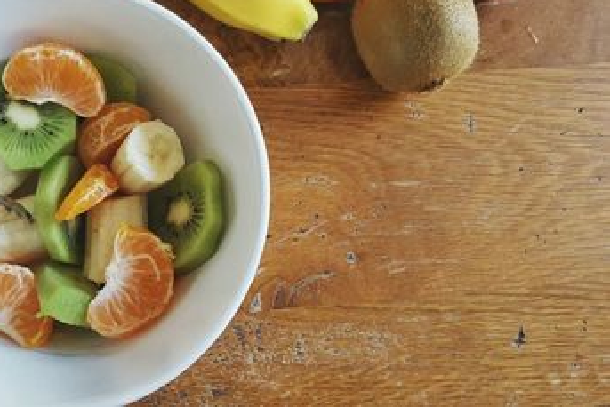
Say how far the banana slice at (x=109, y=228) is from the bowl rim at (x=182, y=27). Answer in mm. 85 millimetres
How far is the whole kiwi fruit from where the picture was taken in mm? 629 millimetres
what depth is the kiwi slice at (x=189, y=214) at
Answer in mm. 614 millimetres
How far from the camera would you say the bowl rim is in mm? 591 millimetres
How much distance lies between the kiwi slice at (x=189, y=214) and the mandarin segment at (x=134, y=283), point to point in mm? 39 millimetres
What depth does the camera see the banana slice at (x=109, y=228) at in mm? 609 millimetres
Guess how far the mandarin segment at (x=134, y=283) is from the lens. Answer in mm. 595 millimetres
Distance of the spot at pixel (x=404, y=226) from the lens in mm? 661 millimetres
